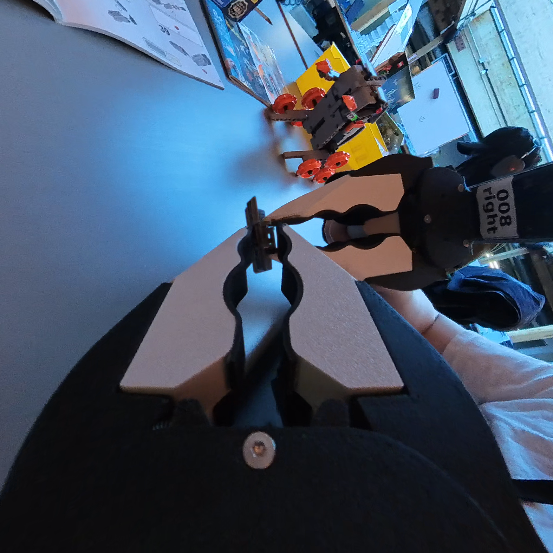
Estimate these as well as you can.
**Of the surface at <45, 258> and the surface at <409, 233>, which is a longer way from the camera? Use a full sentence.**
Out of the surface at <45, 258> and the surface at <409, 233>, the one further from the camera is the surface at <409, 233>.

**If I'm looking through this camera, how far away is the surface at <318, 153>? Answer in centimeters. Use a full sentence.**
The surface at <318, 153> sits 43.1 cm from the camera.

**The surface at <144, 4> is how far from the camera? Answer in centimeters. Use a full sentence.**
The distance from the camera to the surface at <144, 4> is 23.9 cm.

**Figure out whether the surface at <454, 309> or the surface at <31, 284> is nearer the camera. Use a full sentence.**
Depth-wise, of the surface at <31, 284> and the surface at <454, 309>, the nearer is the surface at <31, 284>.

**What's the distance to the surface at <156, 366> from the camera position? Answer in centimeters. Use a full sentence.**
The surface at <156, 366> has a depth from the camera of 7.0 cm.

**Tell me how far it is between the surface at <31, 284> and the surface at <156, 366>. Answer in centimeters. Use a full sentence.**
Going straight from the surface at <31, 284> to the surface at <156, 366> covers 9.9 cm.

